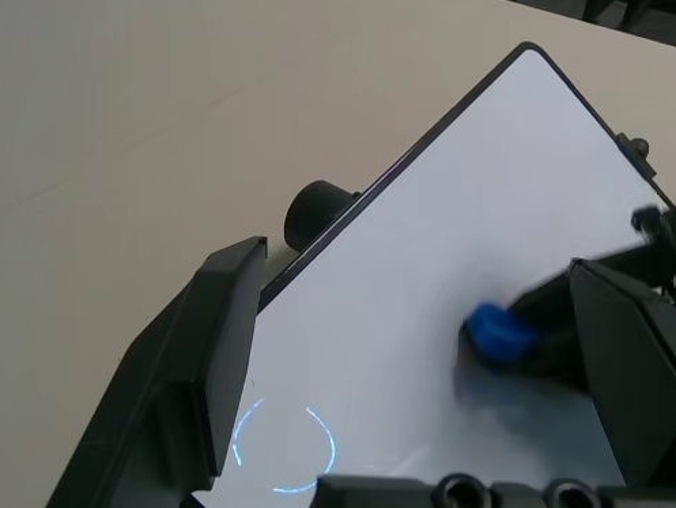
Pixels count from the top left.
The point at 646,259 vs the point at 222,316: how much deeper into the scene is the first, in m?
Approximately 0.131 m.
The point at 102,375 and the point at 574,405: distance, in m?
Approximately 0.248 m.
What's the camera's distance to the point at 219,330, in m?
Approximately 0.089 m.
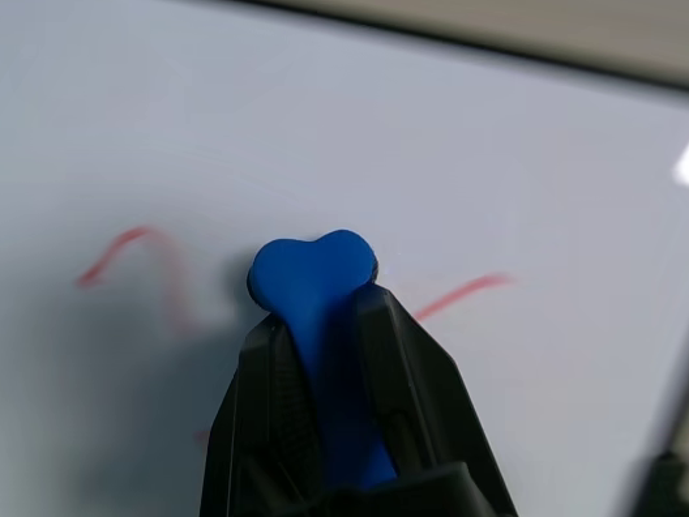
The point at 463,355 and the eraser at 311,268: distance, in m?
Approximately 0.068 m.
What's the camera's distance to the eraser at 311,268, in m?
Approximately 0.125 m.
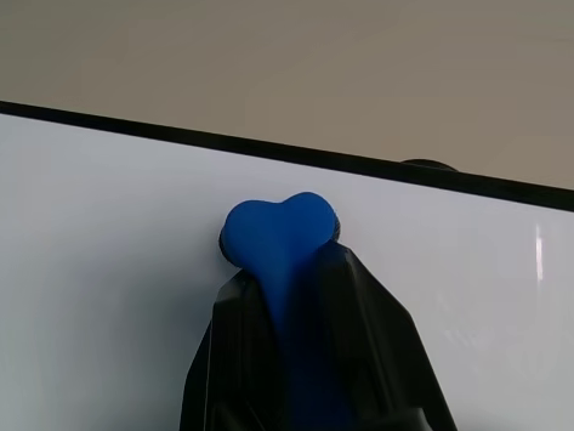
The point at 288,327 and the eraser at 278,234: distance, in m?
Approximately 0.025 m.
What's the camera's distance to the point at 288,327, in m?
Approximately 0.116 m.
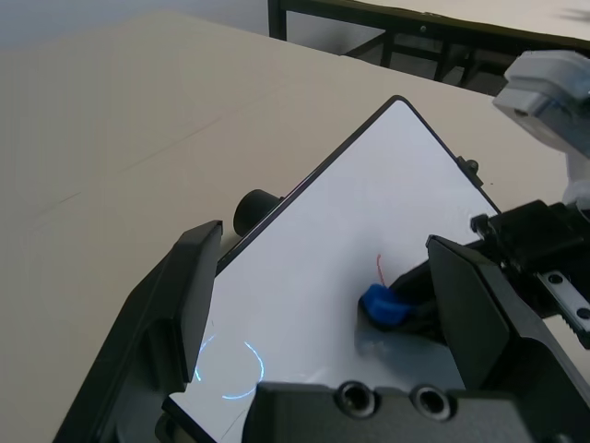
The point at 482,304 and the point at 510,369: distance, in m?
Approximately 0.015 m.
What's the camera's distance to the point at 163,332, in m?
Approximately 0.079 m.
